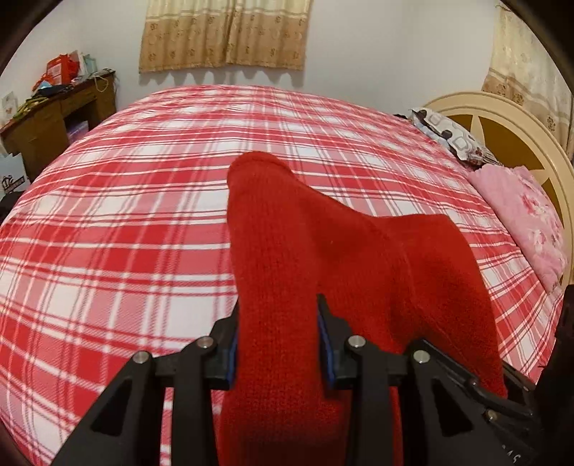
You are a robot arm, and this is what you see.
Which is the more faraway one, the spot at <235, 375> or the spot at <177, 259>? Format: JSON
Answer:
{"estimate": "spot at <177, 259>"}
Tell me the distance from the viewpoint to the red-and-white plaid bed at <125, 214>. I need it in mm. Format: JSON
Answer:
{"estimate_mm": 242}
